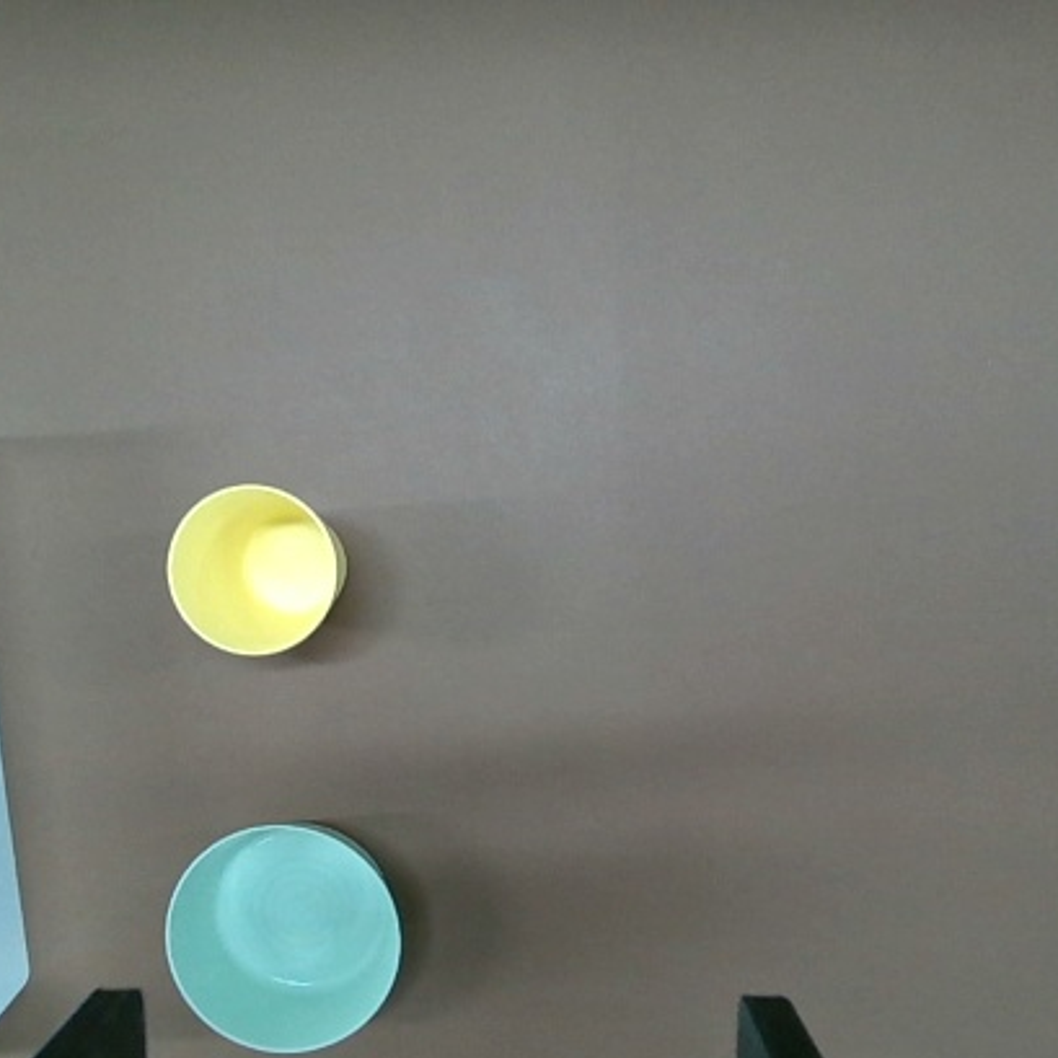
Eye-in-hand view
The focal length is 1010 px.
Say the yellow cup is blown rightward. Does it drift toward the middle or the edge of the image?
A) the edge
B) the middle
B
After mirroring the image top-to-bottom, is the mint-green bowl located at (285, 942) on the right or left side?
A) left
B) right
A
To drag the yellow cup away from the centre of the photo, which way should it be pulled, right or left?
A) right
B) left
B
